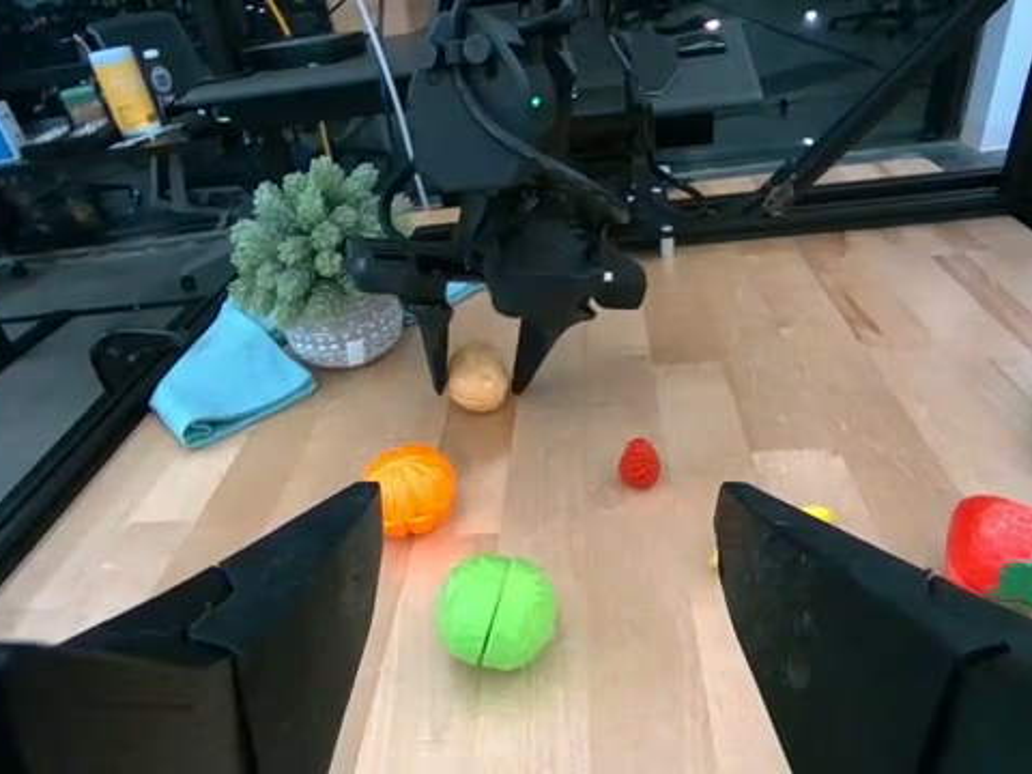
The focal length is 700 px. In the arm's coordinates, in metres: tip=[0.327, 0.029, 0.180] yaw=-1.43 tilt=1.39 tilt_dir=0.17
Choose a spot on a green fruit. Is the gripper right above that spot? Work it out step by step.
Green fruit: pixel (499, 605)
Where the gripper would land: below the image
Offset right in the image ≈ -0.028 m
Offset up in the image ≈ 0.117 m
Image right, in the arm's axes = (cos(yaw), sin(yaw)) = (cos(-1.43), sin(-1.43)) = (0.140, -0.990)
Image up, in the arm's axes = (-sin(yaw), cos(yaw)) = (0.990, 0.140)
Move = offset right · image right + offset up · image up = -0.028 · (0.140, -0.990) + 0.117 · (0.990, 0.140) = (0.112, 0.044) m
New position = tip + move = (0.327, 0.029) + (0.112, 0.044) = (0.439, 0.073) m
Distance to move = √(0.112² + 0.044²) = 0.120 m
Lined up (within 0.02 m)? 0.120 ≥ 0.02, so no
